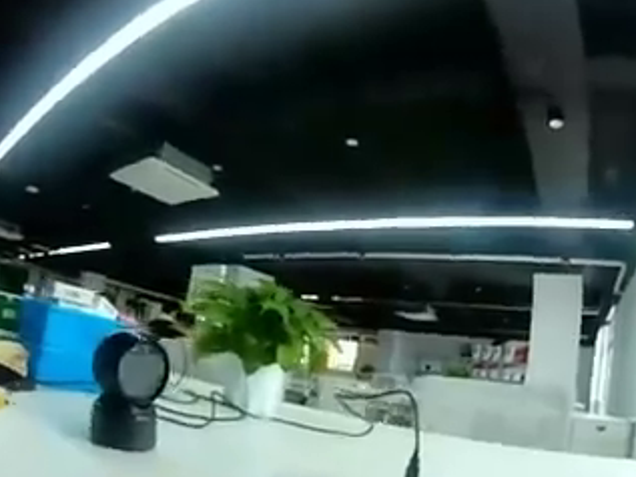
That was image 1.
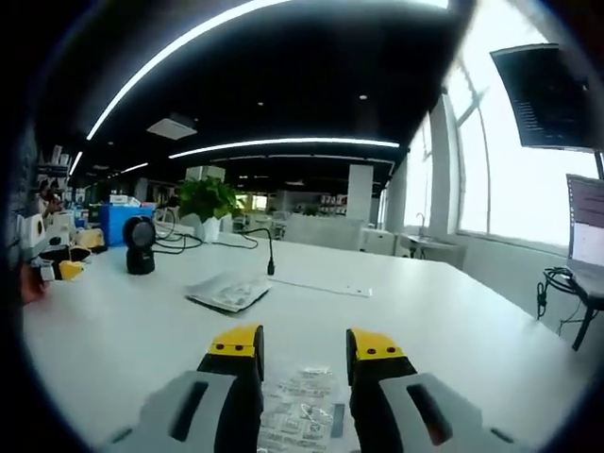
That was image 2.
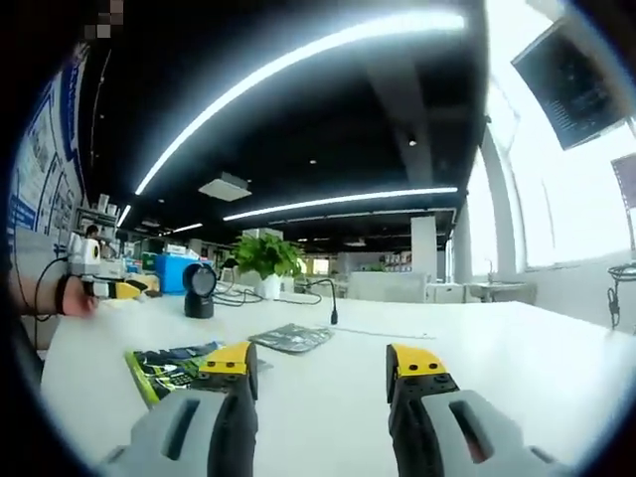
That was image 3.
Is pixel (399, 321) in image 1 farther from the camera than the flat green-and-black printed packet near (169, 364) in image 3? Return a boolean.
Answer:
True
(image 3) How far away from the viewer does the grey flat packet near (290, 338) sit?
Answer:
~1.2 ft
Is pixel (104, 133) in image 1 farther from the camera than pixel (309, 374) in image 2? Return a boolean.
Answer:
True
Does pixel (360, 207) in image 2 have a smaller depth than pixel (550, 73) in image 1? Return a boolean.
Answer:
False
